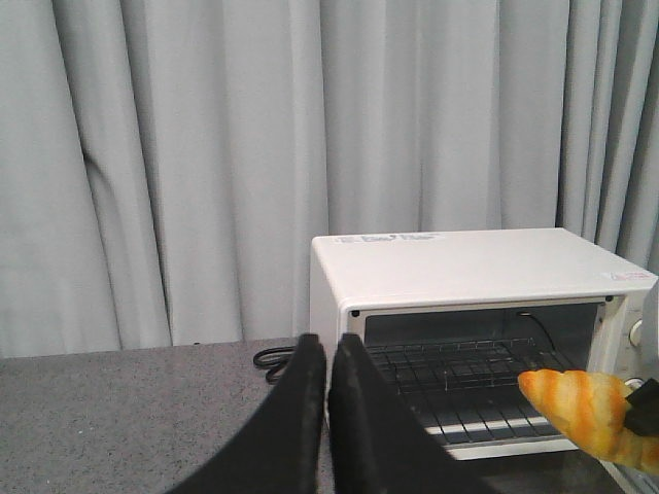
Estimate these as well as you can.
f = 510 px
Please tell me whether the oven seen at (x=469, y=271) or the spot at pixel (x=218, y=189) is farther from the camera. Return JSON. -> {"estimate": "spot at pixel (x=218, y=189)"}
Is the spot at pixel (x=554, y=280) nearer to the camera than the spot at pixel (x=600, y=382), or the other way round? Return JSON. -> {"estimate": "spot at pixel (x=600, y=382)"}
The spot at pixel (x=593, y=435) and the spot at pixel (x=222, y=245): which of them is farther from the lens? Return JSON. -> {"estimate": "spot at pixel (x=222, y=245)"}
How far is the spot at pixel (x=167, y=347) from me, looking through this camera, in cm? Return JSON. -> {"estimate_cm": 76.6}
